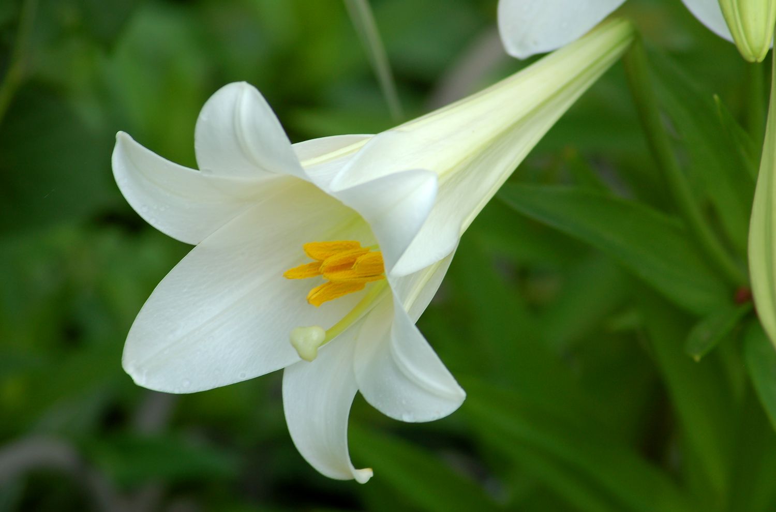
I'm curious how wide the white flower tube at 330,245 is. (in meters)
About 0.102 m
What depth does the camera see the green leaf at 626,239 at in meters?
About 0.353 m
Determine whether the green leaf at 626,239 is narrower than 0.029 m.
Yes
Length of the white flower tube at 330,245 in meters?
About 0.155 m
